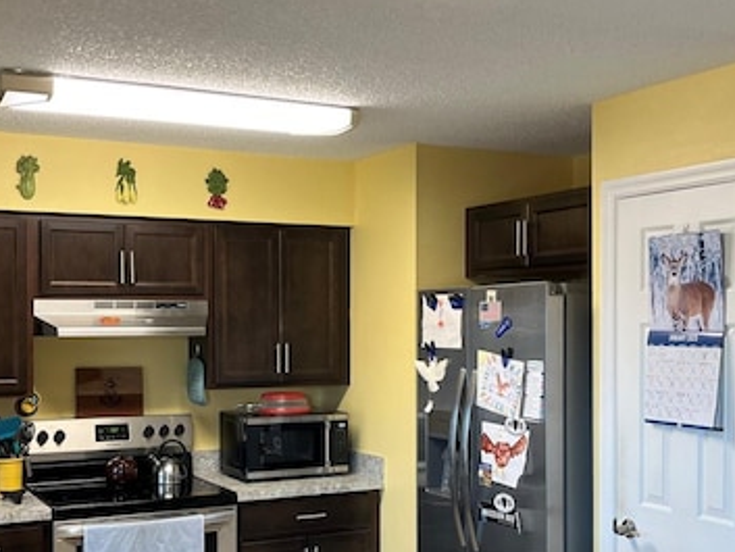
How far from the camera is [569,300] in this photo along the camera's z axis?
3.68 m

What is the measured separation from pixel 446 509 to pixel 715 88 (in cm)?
193

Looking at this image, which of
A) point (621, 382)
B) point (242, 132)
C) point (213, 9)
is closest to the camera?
point (213, 9)

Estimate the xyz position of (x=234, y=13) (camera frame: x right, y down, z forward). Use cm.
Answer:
(-33, -65, 261)

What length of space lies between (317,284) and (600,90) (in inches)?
71.1

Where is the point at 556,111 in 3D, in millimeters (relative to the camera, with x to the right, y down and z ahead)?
(682, -590, 3805)

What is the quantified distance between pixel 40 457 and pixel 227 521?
0.87 meters

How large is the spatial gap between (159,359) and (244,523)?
915 millimetres

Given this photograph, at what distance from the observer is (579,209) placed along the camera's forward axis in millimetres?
3904

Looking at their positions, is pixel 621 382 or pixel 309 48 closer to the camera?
pixel 309 48

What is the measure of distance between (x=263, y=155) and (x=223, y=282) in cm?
61

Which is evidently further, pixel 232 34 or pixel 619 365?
pixel 619 365

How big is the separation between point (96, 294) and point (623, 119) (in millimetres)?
2217

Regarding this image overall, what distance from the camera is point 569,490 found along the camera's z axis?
367cm

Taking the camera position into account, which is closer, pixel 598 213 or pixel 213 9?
pixel 213 9

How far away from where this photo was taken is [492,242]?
4.44 meters

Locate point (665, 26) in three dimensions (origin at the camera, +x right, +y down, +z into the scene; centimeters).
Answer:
(77, -64, 275)

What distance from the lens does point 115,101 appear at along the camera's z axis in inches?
135

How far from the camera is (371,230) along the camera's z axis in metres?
4.80

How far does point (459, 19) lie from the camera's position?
8.75 feet

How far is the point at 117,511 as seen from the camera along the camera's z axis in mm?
4016

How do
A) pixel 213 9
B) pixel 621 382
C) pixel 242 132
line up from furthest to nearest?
pixel 242 132 > pixel 621 382 > pixel 213 9

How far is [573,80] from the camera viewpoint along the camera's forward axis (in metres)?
3.32
